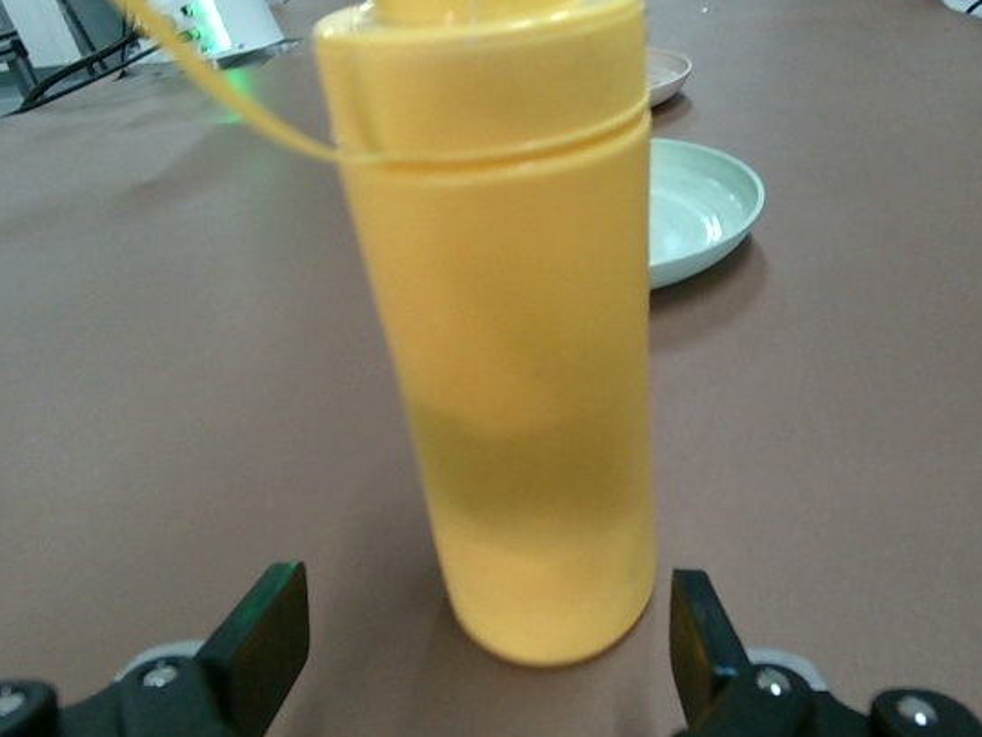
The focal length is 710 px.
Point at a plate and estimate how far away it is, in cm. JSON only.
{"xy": [708, 197], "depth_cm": 42.3}
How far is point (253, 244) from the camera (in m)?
0.453
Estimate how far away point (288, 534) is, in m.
0.242
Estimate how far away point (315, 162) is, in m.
0.585
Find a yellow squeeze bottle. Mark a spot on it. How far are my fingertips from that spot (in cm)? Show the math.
Where the fingertips would meet: pixel (494, 592), depth: about 16.4 cm
Yellow squeeze bottle: pixel (486, 79), depth: about 10.8 cm
Forward = object depth - fingertip depth = 10.8 - 16.4 = -5.6 cm
Right of the fingertips: about 0.2 cm
Down from the fingertips: about -9.9 cm
Total distance = sqrt(forward^2 + right^2 + down^2) = sqrt((-5.6)^2 + 0.2^2 + (-9.9)^2) = 11.4 cm
